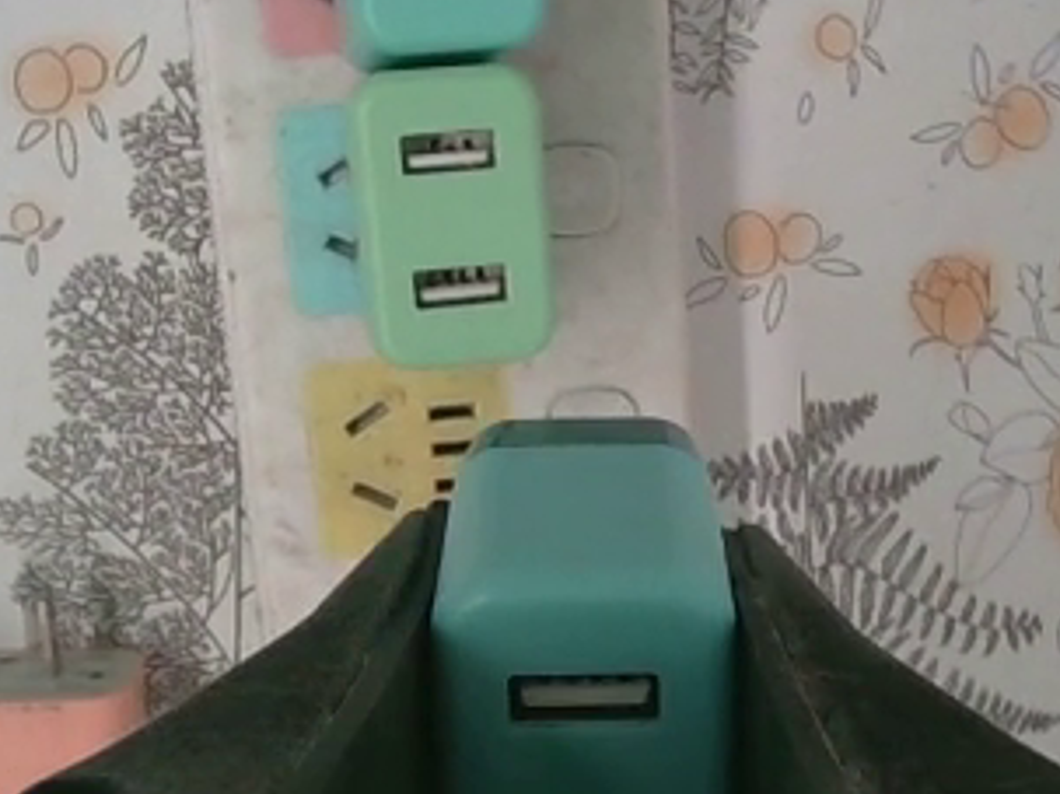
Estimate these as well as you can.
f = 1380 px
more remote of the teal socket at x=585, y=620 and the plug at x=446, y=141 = The plug.
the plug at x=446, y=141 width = 25 mm.
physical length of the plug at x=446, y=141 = 40 mm.
